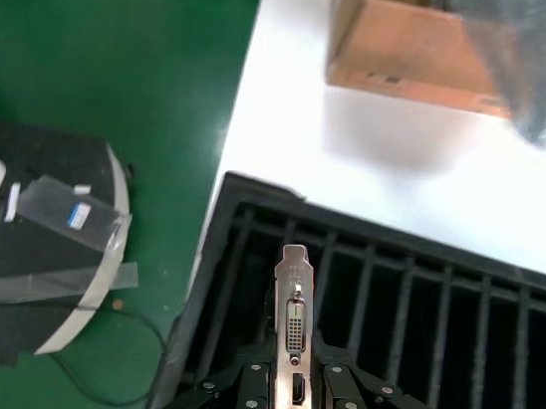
Between the surface at [187, 191] and the surface at [95, 336], the one that comes first in depth is the surface at [95, 336].
The surface at [224, 57] appears at a camera distance of 138.9 cm.
Seen from the camera, the surface at [214, 100] lies at a depth of 133.0 cm.
Going straight from the surface at [367, 108] to the surface at [224, 57] covers 96.0 cm.
The segment joining the surface at [187, 191] and the surface at [95, 336] has a length of 48.2 cm.
A string stretched from the surface at [385, 69] to the surface at [214, 100] would measure 90.1 cm.
